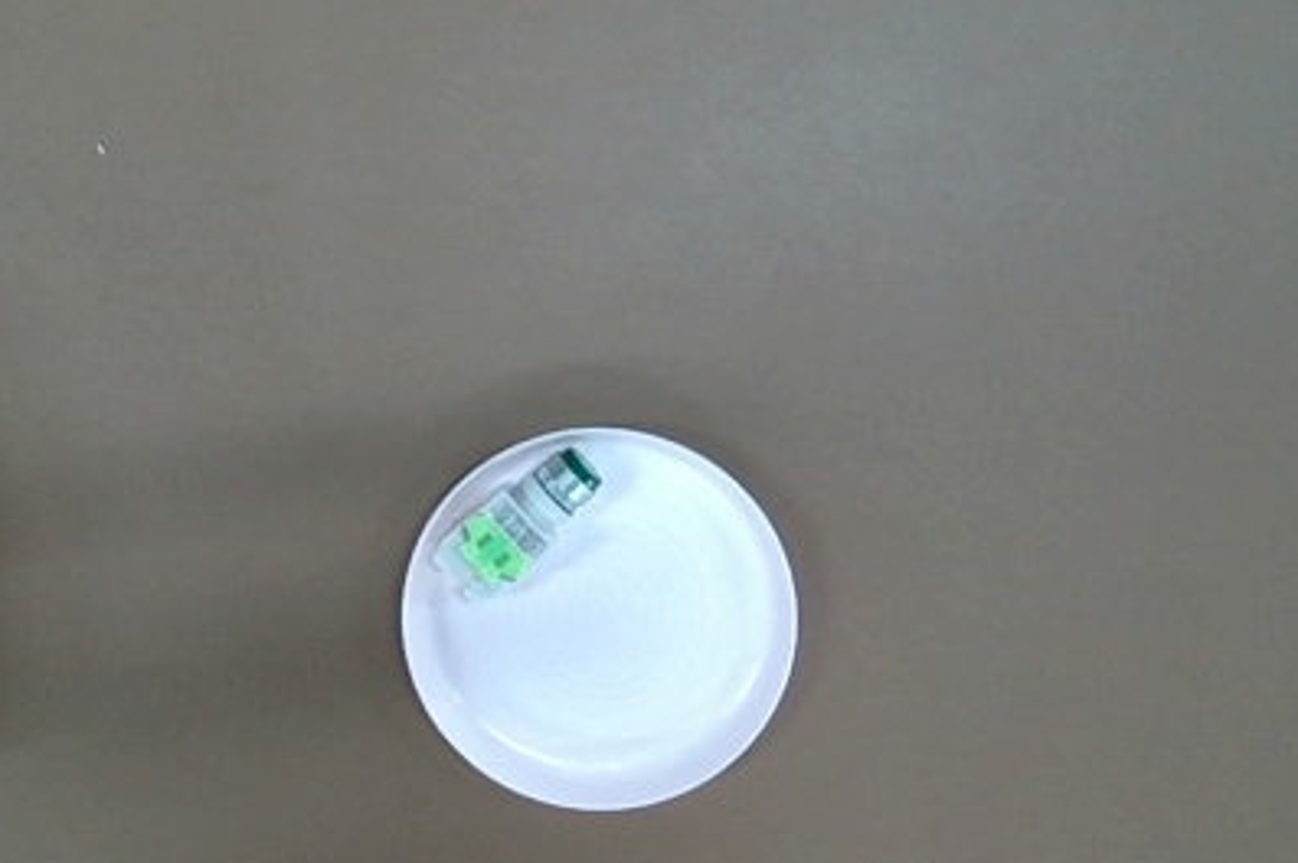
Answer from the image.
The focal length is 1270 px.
- the white plate seen at (603, 688) width (centimetres): 18.5
- viewer distance to the white plate seen at (603, 688) (centimetres): 61.1
